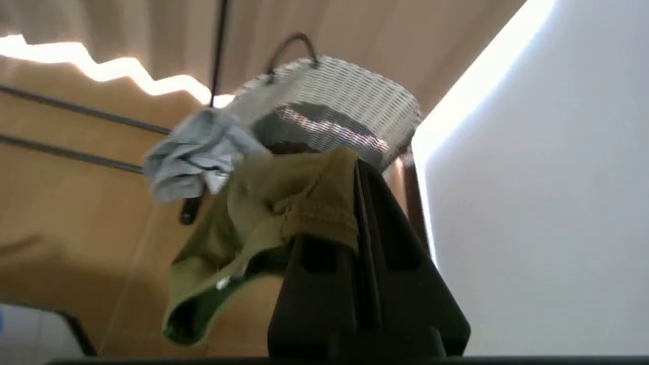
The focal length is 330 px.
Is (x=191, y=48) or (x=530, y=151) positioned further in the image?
(x=191, y=48)

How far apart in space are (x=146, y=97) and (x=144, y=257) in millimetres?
497

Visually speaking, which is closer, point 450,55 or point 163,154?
point 163,154

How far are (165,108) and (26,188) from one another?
1.309 feet

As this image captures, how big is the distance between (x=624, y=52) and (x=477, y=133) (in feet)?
1.120

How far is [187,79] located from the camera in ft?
3.555

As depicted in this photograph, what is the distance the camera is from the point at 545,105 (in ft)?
2.412

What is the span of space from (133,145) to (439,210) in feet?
2.950

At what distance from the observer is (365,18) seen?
1.030m

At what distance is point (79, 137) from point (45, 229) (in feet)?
0.854

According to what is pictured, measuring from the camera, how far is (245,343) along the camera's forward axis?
0.788 m

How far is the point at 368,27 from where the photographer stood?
1055mm

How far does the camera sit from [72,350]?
0.485m

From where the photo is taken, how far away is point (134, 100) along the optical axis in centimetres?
98.3

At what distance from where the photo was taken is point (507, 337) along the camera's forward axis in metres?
0.742

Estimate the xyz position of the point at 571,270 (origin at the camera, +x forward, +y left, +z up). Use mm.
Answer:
(636, -486, -167)

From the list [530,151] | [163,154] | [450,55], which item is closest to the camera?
[163,154]

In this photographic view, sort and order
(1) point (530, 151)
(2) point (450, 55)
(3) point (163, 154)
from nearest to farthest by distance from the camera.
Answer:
(3) point (163, 154), (1) point (530, 151), (2) point (450, 55)

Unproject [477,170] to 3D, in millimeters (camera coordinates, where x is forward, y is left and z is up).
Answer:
(884, -417, 36)

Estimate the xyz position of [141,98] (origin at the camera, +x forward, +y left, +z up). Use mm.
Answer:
(994, 545, 259)

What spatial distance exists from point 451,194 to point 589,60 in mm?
439

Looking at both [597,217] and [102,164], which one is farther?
[102,164]

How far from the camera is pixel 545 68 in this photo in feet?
2.438
